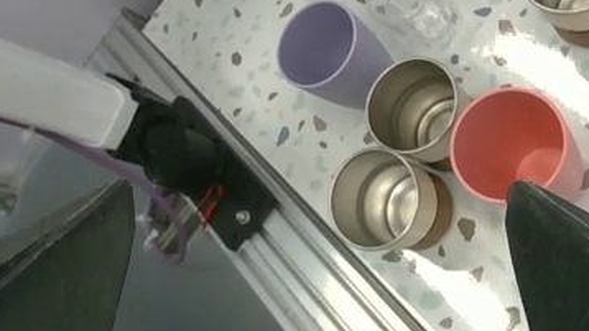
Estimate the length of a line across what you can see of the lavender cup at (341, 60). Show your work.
Real span ≈ 8.8 cm
Edge pixels: (287, 24), (372, 81)
Span in pixels = √((372 − 287)² + (81 − 24)²) = 102 px
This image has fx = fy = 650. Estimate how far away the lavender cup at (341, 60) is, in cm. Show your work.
Depth = focal length × real span / span in pixels = 650 × 8.8 / 102 = 56.1 cm
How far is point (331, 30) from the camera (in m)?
0.564
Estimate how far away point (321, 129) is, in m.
0.637
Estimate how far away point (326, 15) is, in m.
0.553
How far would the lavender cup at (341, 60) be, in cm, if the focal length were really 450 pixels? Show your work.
Depth = focal length × real span / span in pixels = 450 × 8.8 / 102 = 38.8 cm
